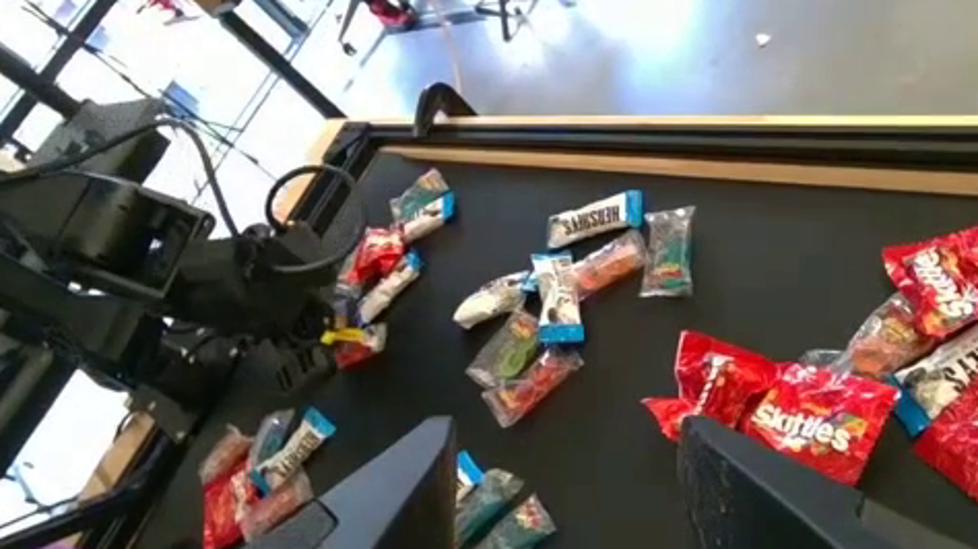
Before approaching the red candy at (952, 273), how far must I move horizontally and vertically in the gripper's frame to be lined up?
Go 223 millimeters to the right and 42 millimeters down.
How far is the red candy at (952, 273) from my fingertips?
About 335 millimeters straight-line.
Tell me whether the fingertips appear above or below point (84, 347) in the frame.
The fingertips appear below point (84, 347) in the frame.
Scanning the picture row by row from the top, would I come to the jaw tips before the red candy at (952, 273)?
No.
